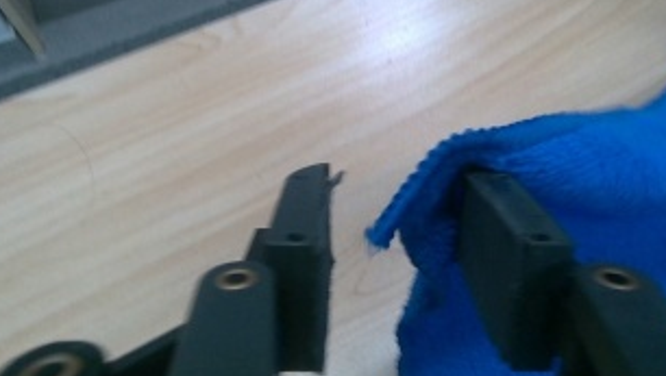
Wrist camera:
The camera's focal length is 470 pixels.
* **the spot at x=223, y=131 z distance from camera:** 9.0 in
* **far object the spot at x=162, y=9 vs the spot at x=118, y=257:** the spot at x=162, y=9
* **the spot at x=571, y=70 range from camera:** 9.3 in
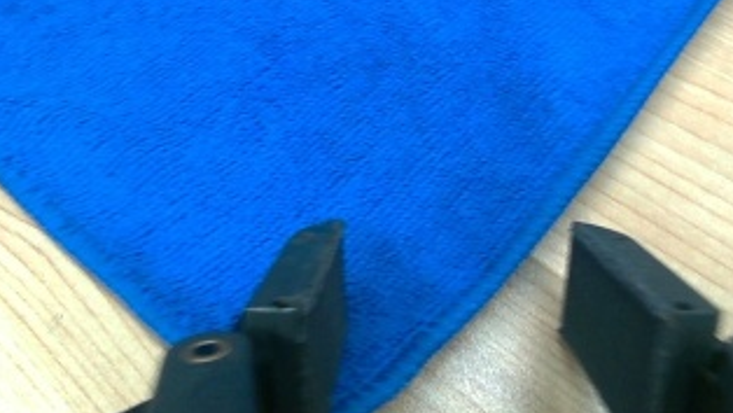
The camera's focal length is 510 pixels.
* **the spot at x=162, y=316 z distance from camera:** 4.2 in
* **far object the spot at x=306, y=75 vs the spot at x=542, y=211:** the spot at x=306, y=75
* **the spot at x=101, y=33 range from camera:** 5.8 in
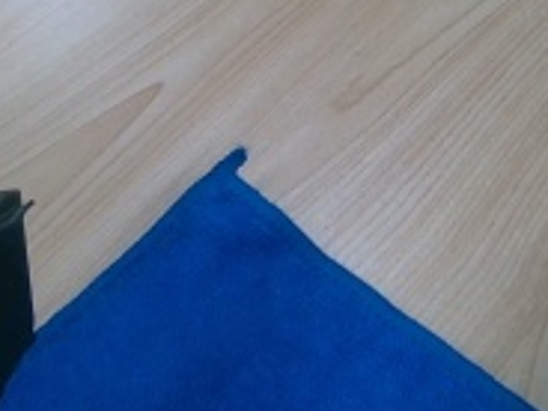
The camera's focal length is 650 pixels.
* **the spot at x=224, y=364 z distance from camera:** 6.9 in
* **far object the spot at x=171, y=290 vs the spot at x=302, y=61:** the spot at x=302, y=61
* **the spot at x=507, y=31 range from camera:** 10.4 in
